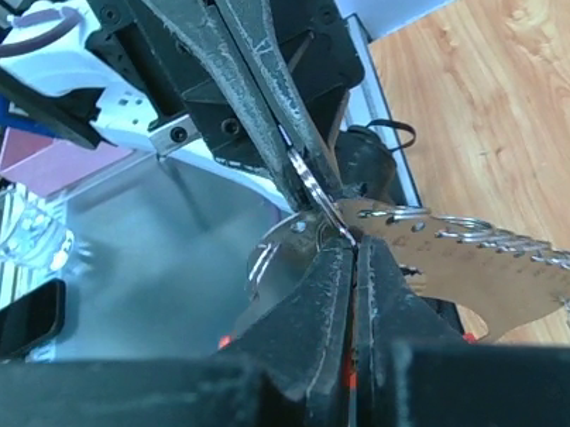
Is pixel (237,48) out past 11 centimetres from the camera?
yes
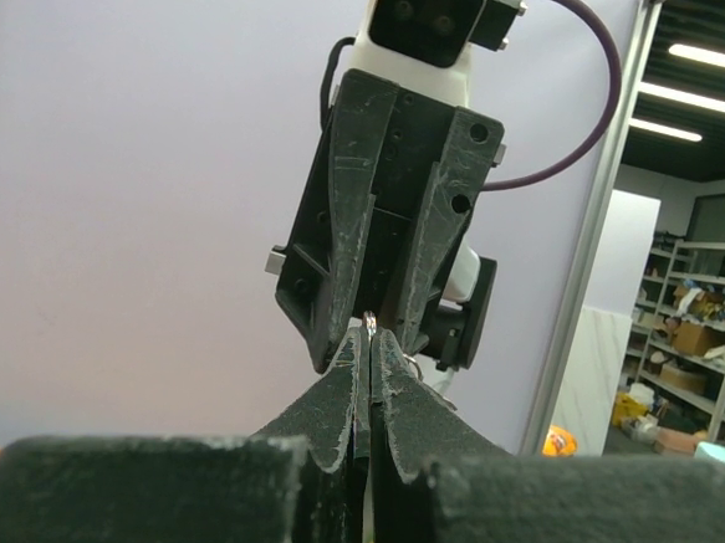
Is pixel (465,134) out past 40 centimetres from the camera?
no
